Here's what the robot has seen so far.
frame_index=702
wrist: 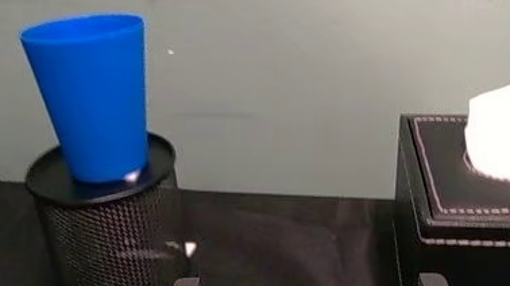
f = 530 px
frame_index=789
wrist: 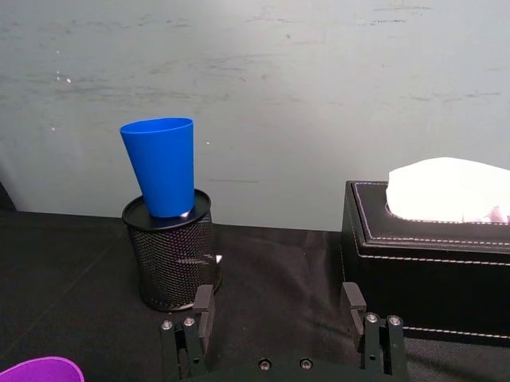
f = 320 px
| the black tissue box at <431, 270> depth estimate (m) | 0.239 |
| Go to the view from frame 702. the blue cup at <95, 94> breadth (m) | 0.051 |
